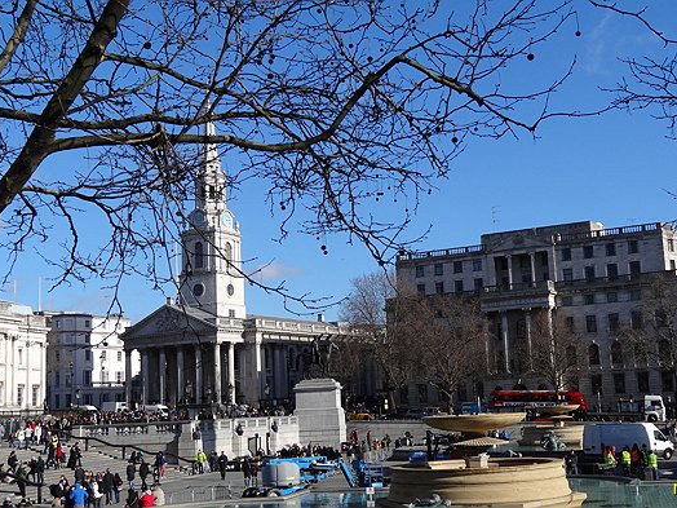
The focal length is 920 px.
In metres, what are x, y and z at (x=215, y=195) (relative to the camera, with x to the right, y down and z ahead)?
(-1.01, -0.48, 7.59)

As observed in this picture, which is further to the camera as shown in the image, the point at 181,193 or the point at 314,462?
the point at 314,462

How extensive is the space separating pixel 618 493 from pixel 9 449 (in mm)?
35255

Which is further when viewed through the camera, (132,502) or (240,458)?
(240,458)

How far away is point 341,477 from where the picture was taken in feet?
133

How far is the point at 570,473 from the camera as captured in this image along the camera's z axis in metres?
33.7

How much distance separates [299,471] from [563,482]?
2231 centimetres

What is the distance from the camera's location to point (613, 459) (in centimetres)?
3407

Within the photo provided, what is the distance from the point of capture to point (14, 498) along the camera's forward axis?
1439 inches

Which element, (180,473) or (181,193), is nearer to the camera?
(181,193)

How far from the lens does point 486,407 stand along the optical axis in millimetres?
71770

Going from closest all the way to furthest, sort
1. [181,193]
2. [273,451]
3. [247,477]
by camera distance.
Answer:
[181,193], [247,477], [273,451]

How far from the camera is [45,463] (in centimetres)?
4513

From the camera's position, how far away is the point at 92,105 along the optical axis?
6.78 meters

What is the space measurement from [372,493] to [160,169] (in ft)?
73.0

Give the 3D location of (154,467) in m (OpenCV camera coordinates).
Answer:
(-8.51, 9.87, 42.75)

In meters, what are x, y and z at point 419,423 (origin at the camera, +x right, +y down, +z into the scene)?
(5.99, 12.54, 67.92)

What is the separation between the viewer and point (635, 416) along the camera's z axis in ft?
202

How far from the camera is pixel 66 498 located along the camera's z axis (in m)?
29.2

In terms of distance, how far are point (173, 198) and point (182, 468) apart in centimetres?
4294

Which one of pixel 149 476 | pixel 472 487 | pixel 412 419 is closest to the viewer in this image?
pixel 472 487

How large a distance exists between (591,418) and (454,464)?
49.9 meters

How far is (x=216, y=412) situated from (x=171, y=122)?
2775 inches
